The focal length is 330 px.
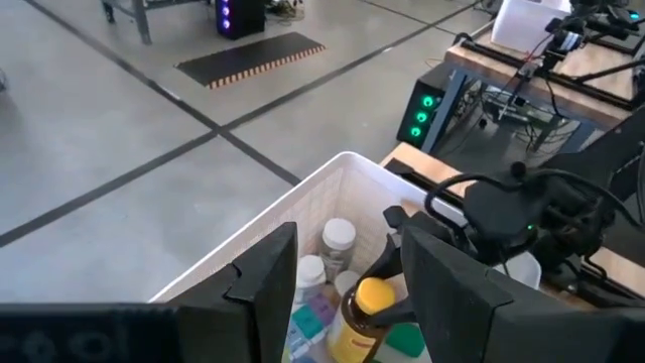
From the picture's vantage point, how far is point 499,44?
1.682 meters

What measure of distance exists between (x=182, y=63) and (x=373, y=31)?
2.299 meters

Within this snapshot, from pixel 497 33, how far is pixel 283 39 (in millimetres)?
2295

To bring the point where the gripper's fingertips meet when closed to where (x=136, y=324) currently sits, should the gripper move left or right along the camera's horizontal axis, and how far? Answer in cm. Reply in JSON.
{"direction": "left", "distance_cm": 3.0}

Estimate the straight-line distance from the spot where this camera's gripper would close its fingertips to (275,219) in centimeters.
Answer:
31.0

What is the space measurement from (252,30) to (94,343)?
381.7 centimetres

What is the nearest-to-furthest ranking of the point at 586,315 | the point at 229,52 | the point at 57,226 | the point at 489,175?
the point at 586,315
the point at 489,175
the point at 57,226
the point at 229,52

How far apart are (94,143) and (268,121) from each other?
1.074 meters

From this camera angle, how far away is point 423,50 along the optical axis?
3.748m

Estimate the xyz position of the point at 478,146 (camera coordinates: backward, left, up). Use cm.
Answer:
(-227.5, -107.5, 26.4)

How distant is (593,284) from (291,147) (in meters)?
1.762

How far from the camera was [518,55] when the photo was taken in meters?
1.572

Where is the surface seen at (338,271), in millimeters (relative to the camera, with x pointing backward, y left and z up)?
(-540, -22, -144)

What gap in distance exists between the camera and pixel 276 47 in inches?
127.94

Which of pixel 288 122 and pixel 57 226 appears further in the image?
pixel 288 122

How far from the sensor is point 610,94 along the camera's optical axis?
1.371 m

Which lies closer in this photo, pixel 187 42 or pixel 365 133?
pixel 365 133

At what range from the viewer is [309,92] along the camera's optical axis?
272.5 cm

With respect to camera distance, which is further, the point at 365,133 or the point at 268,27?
the point at 268,27

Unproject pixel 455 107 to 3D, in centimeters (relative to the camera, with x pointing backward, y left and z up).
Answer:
(-177.3, -71.1, 42.0)

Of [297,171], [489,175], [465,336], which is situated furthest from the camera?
[297,171]

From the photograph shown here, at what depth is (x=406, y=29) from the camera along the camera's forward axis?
13.698 ft

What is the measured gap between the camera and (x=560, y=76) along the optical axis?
4.802 ft

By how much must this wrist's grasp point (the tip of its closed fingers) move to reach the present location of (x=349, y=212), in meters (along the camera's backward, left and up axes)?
(-0.433, -0.031, -0.027)

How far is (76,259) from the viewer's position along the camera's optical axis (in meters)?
1.383

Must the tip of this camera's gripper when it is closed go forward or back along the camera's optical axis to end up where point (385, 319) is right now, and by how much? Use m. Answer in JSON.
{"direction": "forward", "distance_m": 0.265}

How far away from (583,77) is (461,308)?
5.990ft
